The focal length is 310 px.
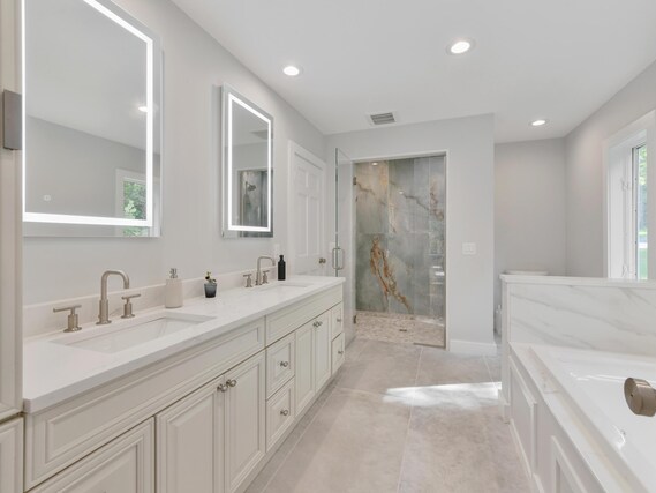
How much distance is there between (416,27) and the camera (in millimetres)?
1915

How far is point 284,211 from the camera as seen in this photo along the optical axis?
9.19 ft

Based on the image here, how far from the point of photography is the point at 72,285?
1.25m

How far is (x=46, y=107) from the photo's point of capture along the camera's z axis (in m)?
1.18

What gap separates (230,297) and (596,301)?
2.13 m

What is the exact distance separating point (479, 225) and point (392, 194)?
164 centimetres

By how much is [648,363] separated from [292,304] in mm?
1898

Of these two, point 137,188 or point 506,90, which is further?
point 506,90

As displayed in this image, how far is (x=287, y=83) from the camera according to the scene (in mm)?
2596

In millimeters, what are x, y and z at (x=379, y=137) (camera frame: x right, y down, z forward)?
(609, -1273, 3652)

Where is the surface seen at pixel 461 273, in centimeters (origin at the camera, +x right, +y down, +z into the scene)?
(144, 28, 333)

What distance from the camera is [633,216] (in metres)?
2.85

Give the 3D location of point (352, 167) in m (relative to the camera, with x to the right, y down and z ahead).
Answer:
(0.30, -0.99, 3.92)

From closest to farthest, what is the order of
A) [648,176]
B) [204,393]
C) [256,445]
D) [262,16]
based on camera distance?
[204,393], [256,445], [262,16], [648,176]

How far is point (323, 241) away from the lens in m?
3.63

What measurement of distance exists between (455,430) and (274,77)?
2.83 metres

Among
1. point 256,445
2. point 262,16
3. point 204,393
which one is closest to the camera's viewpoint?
point 204,393

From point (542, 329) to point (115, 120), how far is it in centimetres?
255

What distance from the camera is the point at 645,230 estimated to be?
107 inches

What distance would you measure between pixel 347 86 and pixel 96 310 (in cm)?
238

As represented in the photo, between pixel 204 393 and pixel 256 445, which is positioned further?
pixel 256 445

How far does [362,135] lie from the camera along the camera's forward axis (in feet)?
12.2

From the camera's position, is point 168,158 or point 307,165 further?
point 307,165
